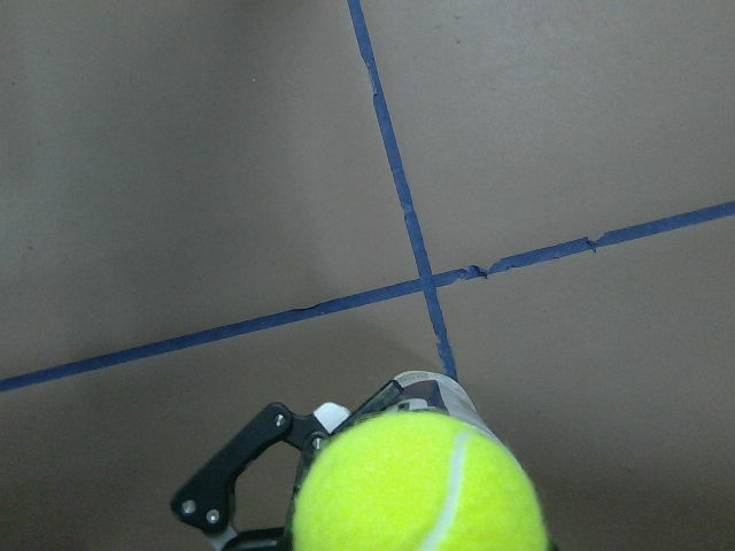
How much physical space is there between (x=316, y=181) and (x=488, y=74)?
164 mm

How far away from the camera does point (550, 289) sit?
1.330 ft

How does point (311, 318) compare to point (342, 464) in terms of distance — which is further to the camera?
point (311, 318)

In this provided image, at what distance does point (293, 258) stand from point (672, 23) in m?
0.35

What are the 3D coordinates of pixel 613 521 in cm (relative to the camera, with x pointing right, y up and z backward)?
(17.7, -17.9, -38.2)

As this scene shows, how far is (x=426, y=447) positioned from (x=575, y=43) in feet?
1.29

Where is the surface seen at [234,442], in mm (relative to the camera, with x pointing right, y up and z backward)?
(-54, -68, -213)

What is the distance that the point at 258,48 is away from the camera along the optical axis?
455mm

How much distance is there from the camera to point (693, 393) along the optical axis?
1.265 ft

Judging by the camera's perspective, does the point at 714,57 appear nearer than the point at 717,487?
No

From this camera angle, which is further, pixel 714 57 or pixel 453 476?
pixel 714 57

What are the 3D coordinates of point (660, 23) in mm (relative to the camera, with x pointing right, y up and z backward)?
(230, 198, -417)

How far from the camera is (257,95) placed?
450mm

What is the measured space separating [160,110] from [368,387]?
295mm

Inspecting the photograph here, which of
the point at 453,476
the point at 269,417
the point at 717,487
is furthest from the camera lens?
the point at 717,487

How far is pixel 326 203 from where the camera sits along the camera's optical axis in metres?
0.43

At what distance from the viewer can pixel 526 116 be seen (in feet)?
1.38

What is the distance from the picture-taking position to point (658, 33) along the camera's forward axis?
417 millimetres

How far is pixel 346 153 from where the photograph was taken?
436 mm

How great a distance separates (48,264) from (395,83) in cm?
33.3

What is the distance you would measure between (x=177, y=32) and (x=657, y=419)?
1.643 feet

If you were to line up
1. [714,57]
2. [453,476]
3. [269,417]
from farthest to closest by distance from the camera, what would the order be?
[714,57] > [269,417] > [453,476]

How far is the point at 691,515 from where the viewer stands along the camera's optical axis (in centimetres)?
37.6
